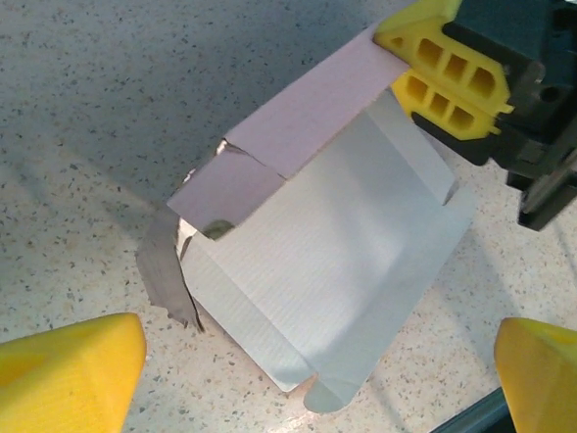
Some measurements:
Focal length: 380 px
the paper box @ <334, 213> left-right offset from the jaws: 0.012 metres right
end effector to the paper box axial: 0.202 metres
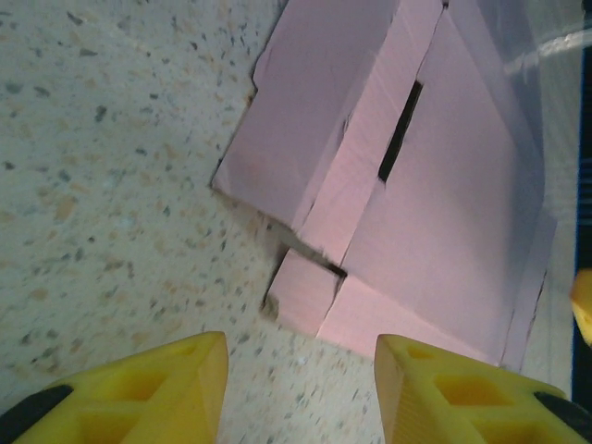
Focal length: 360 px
the paper box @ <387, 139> left-right offset from the jaws: 0.035 metres right
end effector to the paper box axial: 0.083 metres
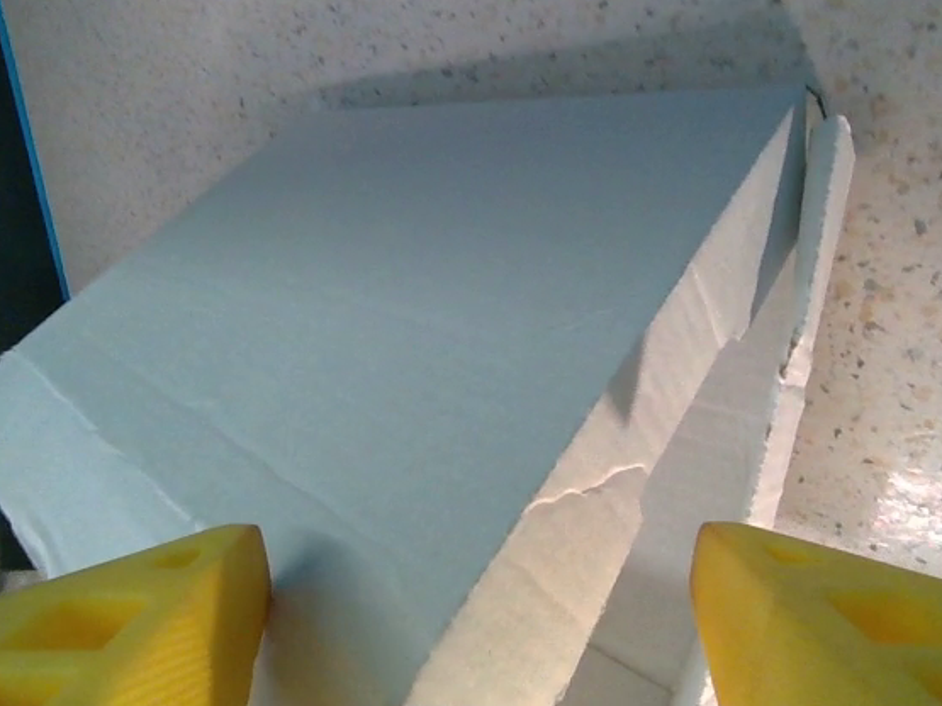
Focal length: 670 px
the box @ <420, 350> left-right offset from the jaws: 0.011 metres left
end effector to the box @ <420, 350> axial: 0.038 metres
